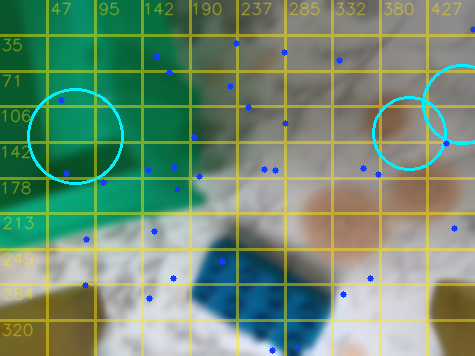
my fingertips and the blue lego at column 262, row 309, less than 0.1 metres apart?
Yes.

